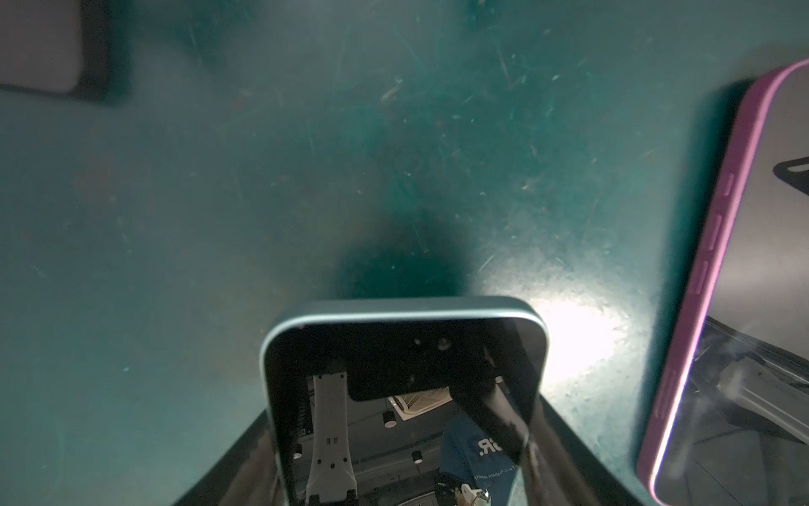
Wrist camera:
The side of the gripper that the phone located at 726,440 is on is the right.
